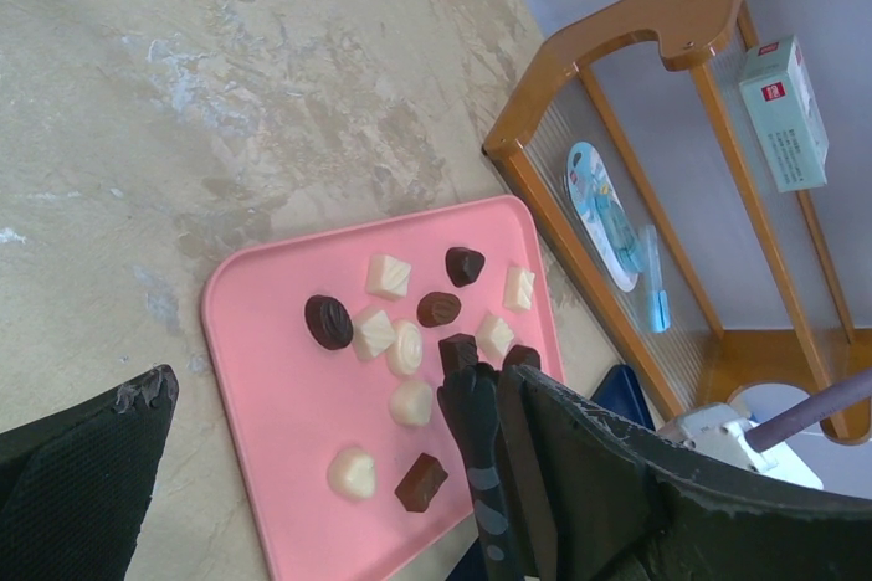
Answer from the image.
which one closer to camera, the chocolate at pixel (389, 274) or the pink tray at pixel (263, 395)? The pink tray.
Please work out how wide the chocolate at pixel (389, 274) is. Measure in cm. Around 2.8 centimetres.
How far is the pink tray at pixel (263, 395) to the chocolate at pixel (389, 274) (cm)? Around 11.0 centimetres.
